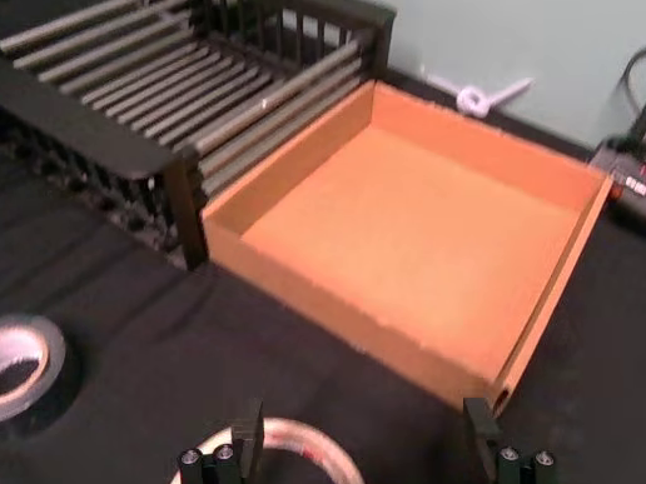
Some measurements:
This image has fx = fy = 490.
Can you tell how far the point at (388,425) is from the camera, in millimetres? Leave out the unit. 250
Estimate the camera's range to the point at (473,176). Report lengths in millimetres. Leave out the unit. 391
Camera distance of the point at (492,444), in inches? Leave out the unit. 6.2
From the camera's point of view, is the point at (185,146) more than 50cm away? No
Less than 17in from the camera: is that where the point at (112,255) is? Yes
